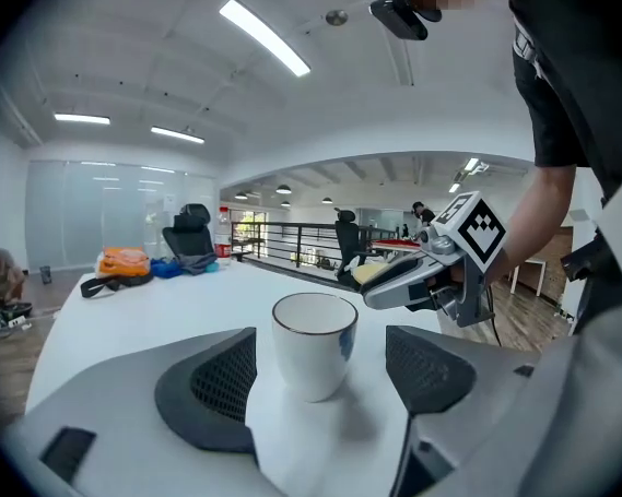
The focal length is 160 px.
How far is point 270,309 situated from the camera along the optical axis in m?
0.343

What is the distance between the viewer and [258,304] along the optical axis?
1.189ft

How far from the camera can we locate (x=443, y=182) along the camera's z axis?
391.7 cm

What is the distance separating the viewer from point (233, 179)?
4550 millimetres

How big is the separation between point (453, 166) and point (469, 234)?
16.337ft

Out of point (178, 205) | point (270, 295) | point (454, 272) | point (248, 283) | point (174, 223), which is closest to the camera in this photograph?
point (454, 272)

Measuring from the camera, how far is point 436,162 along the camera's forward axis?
3.143m

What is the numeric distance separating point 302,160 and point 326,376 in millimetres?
3500

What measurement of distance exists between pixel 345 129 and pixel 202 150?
14.807 feet

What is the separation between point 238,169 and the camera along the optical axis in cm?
434.9

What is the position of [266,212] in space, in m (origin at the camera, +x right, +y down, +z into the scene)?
(-1.519, -1.215, 5.451)

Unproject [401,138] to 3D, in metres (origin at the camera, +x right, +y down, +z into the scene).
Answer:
(1.334, -1.678, 1.991)

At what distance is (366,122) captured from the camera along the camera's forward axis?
2.250 metres

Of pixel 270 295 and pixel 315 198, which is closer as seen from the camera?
pixel 270 295

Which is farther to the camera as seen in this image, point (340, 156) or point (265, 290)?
point (340, 156)

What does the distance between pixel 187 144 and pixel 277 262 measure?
4.472 metres

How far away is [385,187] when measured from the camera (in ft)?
15.580

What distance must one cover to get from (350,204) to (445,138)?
11.686ft

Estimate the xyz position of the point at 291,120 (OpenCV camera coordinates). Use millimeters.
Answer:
(-480, -2824, 3119)

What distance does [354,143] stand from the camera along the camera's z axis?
7.956 feet

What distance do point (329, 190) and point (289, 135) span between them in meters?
2.482

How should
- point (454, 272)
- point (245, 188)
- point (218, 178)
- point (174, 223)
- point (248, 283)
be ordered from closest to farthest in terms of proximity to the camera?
point (454, 272), point (248, 283), point (174, 223), point (218, 178), point (245, 188)

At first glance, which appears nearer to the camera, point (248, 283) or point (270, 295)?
point (270, 295)
